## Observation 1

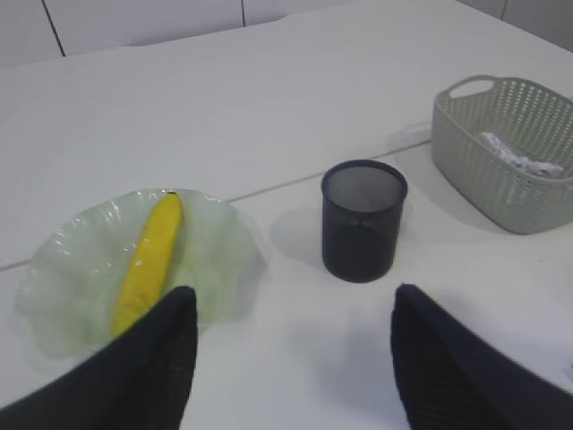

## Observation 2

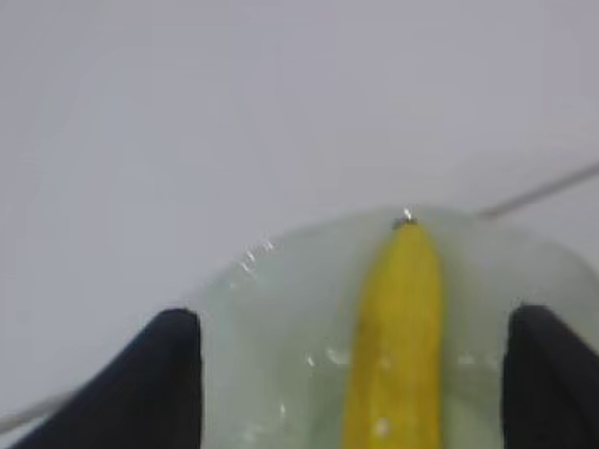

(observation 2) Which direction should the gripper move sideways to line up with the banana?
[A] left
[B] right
B

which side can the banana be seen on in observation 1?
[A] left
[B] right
A

